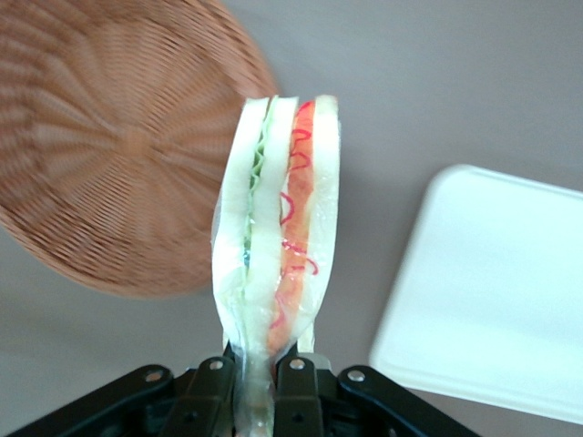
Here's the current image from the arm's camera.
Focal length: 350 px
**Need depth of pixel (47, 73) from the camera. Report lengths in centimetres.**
33.0cm

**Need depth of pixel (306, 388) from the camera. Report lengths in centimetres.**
10.2cm

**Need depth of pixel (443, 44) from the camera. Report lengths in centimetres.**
31.6cm

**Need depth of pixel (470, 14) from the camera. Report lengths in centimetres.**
30.7cm

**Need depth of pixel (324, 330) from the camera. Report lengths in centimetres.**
41.4cm

